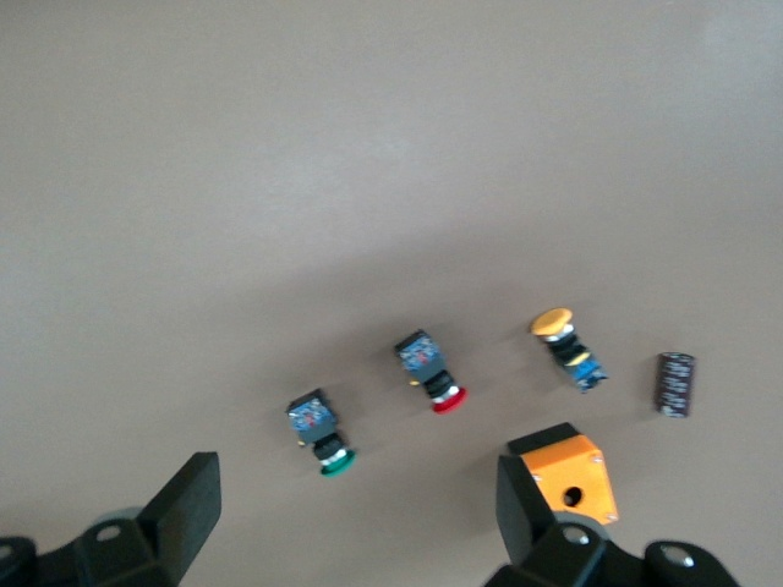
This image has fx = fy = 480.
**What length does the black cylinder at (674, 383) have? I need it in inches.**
2.6 in.

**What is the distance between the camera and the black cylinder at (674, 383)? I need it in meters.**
0.476 m.

